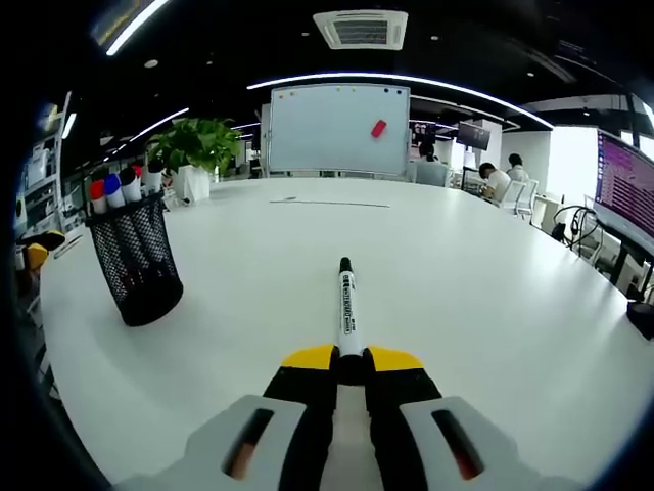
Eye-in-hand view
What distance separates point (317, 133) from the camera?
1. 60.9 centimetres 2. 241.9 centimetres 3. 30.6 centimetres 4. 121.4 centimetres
4

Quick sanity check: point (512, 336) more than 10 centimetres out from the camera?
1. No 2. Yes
2

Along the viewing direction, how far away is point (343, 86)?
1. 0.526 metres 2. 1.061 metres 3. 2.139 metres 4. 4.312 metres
2

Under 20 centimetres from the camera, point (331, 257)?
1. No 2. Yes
1

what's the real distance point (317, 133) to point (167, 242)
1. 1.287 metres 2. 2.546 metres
1

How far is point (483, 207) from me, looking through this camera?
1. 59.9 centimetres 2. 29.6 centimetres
1

